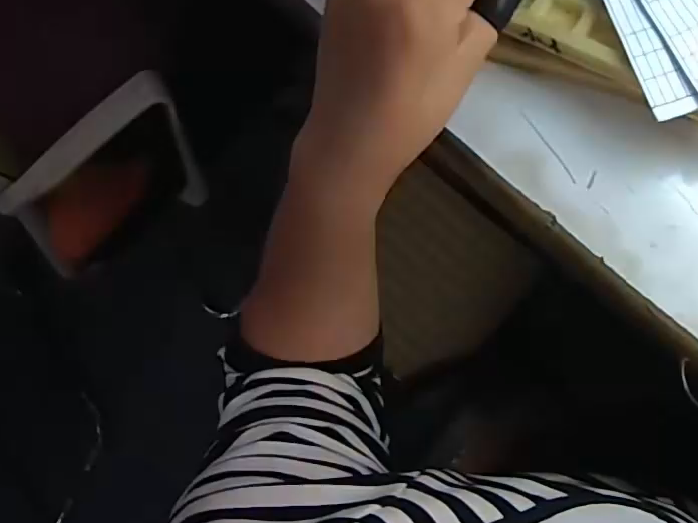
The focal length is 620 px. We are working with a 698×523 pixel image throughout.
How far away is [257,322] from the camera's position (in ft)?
1.168

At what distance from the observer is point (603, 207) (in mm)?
278

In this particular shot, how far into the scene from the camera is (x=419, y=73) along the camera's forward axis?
226 millimetres

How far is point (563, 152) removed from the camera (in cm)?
29.2

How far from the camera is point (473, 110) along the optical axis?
1.045 ft

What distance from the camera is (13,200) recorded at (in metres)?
0.690
